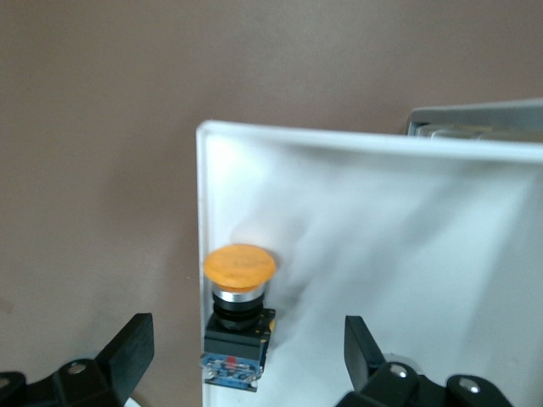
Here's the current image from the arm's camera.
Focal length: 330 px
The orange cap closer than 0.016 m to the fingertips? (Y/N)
N
